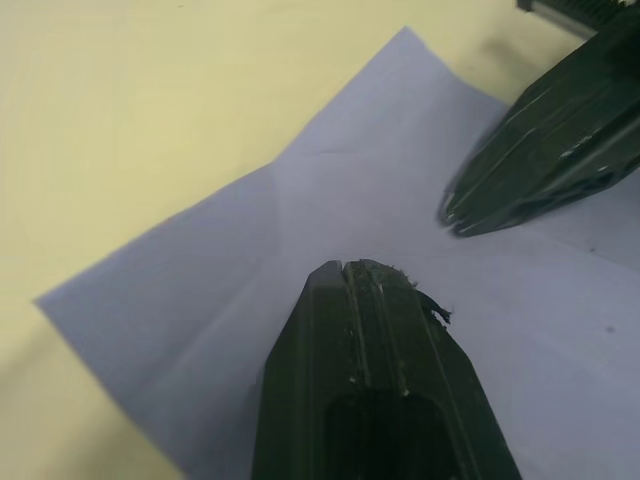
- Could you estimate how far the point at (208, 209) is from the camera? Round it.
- 4 inches
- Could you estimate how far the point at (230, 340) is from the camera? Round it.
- 3 inches
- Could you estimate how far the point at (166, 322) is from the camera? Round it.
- 3 inches
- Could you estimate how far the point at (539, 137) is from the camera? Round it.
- 4 inches
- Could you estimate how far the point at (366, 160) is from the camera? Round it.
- 5 inches
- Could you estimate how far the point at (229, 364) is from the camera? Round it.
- 3 inches
